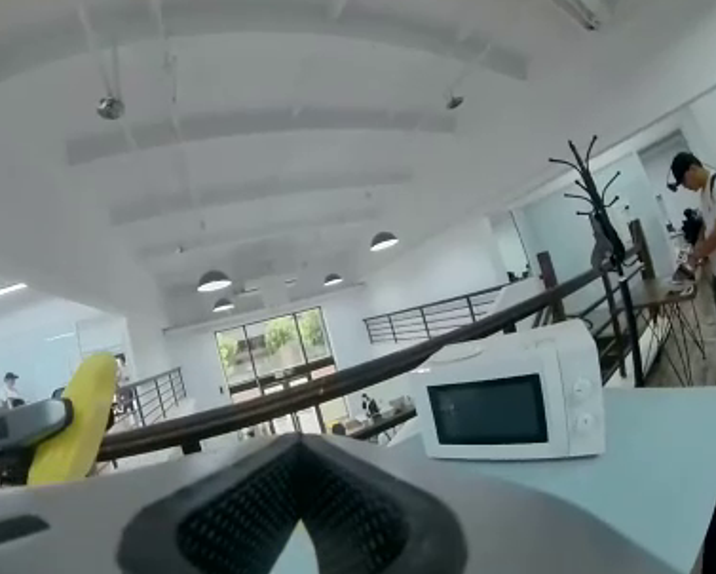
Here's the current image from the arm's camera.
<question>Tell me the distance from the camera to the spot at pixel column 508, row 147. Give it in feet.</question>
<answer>13</answer>
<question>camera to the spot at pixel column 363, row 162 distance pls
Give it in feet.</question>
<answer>15</answer>
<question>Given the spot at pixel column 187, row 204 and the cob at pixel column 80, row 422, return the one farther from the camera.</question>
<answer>spot at pixel column 187, row 204</answer>
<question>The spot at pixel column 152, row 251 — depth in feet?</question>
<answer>15</answer>
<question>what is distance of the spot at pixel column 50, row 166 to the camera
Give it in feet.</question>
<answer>6</answer>
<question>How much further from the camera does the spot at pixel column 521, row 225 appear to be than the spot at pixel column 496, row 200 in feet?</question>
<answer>3</answer>
